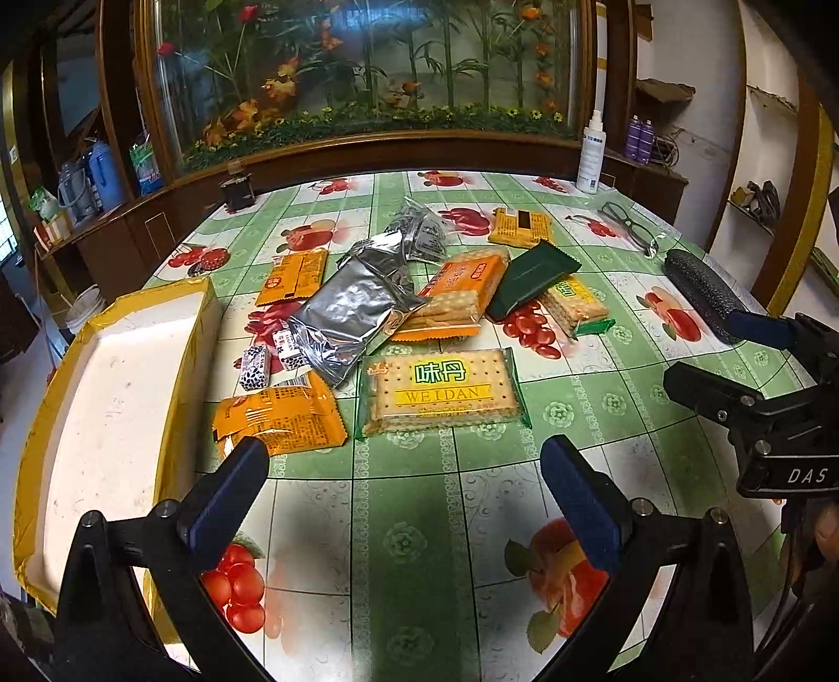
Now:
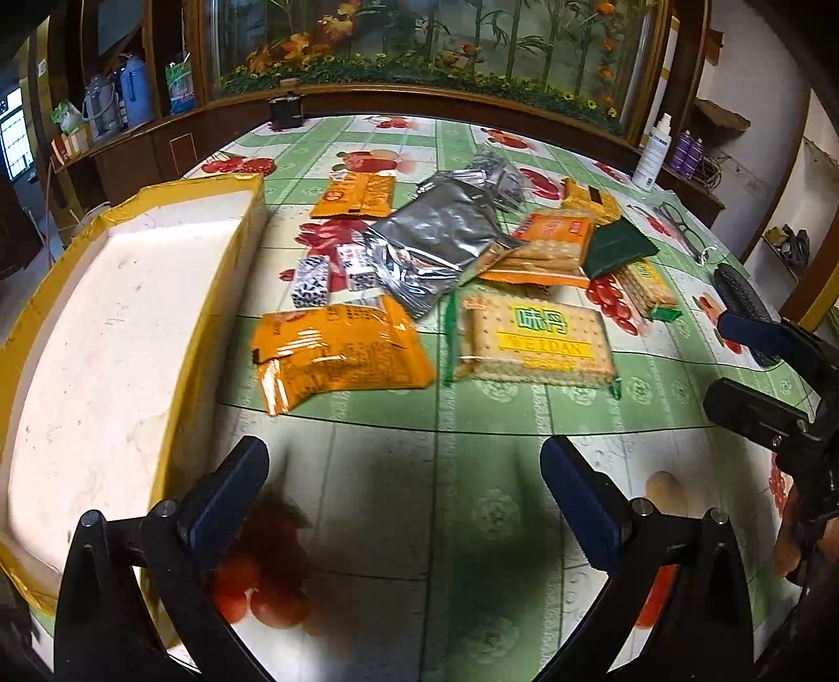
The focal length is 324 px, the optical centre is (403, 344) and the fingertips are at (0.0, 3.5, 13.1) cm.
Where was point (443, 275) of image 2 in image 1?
[351, 348]
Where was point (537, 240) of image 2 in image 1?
[439, 294]
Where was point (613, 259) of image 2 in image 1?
[530, 287]
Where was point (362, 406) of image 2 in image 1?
[296, 465]
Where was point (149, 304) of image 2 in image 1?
[138, 397]
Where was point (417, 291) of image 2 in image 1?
[334, 365]
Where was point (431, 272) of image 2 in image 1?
[342, 347]
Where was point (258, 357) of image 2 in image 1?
[216, 436]
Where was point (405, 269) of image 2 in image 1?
[323, 347]
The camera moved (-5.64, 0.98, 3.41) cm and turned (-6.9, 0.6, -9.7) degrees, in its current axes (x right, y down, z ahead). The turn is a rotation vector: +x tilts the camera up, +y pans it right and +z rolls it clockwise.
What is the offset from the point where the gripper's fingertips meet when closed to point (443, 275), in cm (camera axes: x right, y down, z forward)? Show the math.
In image 1: (351, 348)
Lens distortion: small
Without the rotation = (351, 348) rotated by (6.9, -0.6, 9.7) degrees = (351, 300)
Shift in x = 351 - 443 = -92 px
Pixels from centre = 351 - 403 = -52 px
Depth = (focal length * move right - pixels from centre * move ahead) / shift = (324 * (-5.64) - (-52) * 3.41) / (-92) = (-1827.36 - (-177.32)) / (-92) = -1650.04 / (-92) = 17.9 cm
Right of the camera = (x - centre x) * depth / focal length = (443 - 403) * 17.9 / 324 = 2.2 cm
Down from the camera = (y - centre y) * depth / focal length = (275 - 344) * 17.9 / 324 = -3.8 cm
From the fingertips = (right, down, depth) - fingertips = (2.2, -3.8, 17.9) - (0.0, 3.5, 13.1) = (2.2, -7.3, 4.8) cm
Is that point where the fingertips would close? no
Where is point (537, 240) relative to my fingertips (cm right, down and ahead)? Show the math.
In image 1: (439, 294)
Lens distortion: too large to triangulate
Depth ~ 19.5 cm
Right of the camera ~ 8.9 cm
Down from the camera ~ -6.9 cm
From the fingertips = (right, down, depth) - fingertips = (8.9, -6.9, 19.5) - (0.0, 3.5, 13.1) = (8.9, -10.4, 6.4) cm
Is that point where the fingertips would close? no
